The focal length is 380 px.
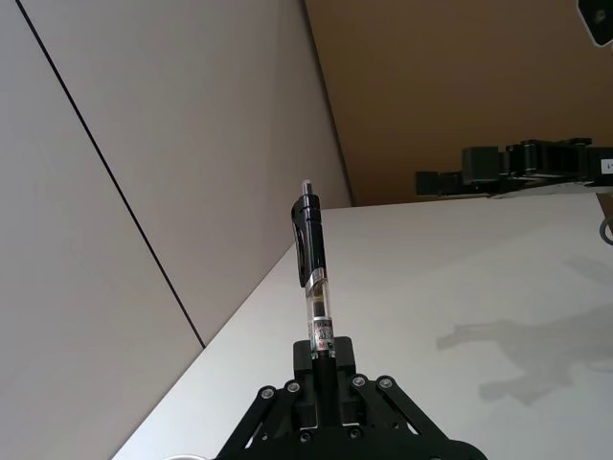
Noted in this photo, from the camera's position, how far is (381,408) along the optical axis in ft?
0.445

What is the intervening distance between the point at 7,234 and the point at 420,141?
0.725m

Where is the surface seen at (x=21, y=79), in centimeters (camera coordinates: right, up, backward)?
(-26.7, 13.6, -34.9)

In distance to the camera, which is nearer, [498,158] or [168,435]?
[498,158]

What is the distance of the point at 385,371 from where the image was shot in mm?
414

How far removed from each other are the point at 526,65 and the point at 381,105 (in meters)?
0.274

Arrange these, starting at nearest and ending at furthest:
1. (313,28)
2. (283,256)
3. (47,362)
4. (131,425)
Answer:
(47,362) → (131,425) → (283,256) → (313,28)

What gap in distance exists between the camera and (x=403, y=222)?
71.6cm

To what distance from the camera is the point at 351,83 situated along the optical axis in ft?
2.677

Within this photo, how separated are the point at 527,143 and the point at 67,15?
0.444m

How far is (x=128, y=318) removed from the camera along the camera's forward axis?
436 millimetres

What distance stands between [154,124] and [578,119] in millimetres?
705

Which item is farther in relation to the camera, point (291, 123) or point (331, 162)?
point (331, 162)

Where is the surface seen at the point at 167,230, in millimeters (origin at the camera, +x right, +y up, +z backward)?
(-182, -8, -487)

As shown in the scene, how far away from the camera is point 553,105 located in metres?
0.672

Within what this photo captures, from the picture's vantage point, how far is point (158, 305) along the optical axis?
1.547 ft

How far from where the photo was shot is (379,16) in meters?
0.724

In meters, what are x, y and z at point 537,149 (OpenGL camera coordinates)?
(0.121, 0.039, -0.197)

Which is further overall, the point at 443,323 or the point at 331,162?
the point at 331,162

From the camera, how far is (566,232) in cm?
55.3

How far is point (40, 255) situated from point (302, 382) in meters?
0.329

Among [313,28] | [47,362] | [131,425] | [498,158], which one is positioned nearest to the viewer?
[498,158]

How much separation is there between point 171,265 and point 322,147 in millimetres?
485
